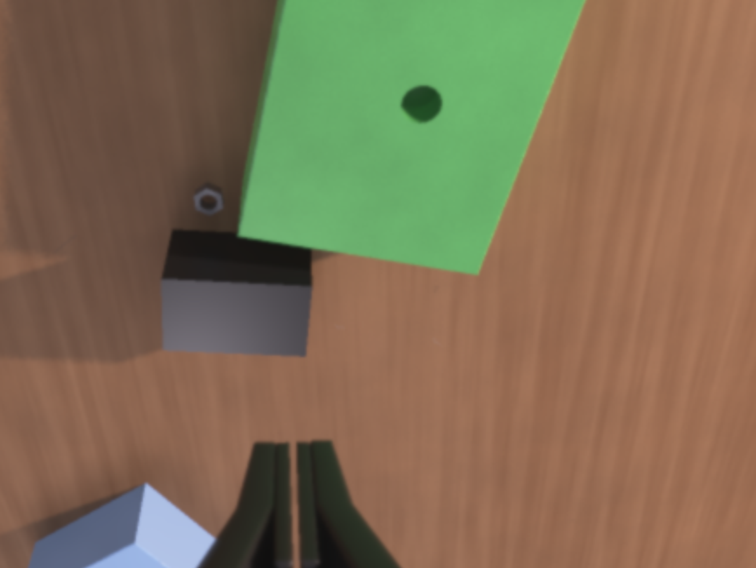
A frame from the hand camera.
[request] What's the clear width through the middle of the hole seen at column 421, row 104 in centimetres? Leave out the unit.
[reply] 1.2
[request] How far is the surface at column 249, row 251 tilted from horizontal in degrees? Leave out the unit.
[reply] 90
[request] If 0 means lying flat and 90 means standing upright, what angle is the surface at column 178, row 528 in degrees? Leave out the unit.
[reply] 90
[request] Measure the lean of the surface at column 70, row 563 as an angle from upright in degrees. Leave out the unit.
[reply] 1
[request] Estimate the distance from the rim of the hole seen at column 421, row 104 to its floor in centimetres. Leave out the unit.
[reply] 1.1
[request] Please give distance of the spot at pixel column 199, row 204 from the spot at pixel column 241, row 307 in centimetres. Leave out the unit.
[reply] 4.0
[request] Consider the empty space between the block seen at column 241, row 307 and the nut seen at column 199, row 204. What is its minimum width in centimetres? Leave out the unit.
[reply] 1.0
